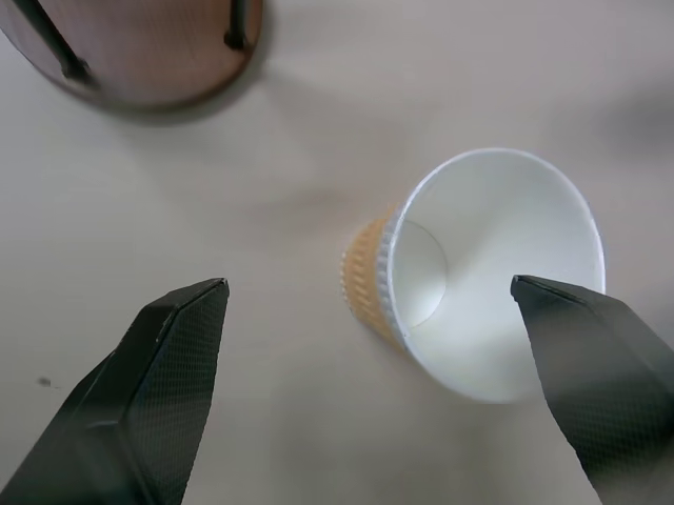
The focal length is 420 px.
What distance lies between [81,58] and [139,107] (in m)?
0.03

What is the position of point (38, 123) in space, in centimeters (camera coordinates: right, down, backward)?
(-11.8, -5.2, -16.6)

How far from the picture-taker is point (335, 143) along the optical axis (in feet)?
0.66

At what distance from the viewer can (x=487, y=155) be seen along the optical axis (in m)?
0.12

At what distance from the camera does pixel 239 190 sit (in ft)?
0.61

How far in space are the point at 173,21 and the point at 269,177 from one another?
3.11 inches

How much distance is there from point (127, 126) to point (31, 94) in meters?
0.04

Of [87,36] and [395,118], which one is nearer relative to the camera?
[87,36]

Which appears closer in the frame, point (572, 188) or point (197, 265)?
point (572, 188)

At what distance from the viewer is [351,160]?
202 mm

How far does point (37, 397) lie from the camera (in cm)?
16.2

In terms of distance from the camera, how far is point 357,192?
0.20 metres

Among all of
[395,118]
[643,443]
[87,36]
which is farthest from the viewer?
[395,118]

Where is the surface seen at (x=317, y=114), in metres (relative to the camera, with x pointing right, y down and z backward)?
(-0.007, -0.066, -0.199)

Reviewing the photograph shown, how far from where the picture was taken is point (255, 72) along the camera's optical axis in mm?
191

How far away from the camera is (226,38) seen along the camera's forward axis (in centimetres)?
18.4

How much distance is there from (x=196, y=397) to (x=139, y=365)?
1.8 cm

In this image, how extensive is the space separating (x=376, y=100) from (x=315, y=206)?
0.06 meters

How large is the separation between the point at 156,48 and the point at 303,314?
133 mm

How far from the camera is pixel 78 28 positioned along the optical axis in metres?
0.17

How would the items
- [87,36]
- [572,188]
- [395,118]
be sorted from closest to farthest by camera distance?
[572,188], [87,36], [395,118]

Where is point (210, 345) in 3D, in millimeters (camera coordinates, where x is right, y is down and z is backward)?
(-26, 20, -87)
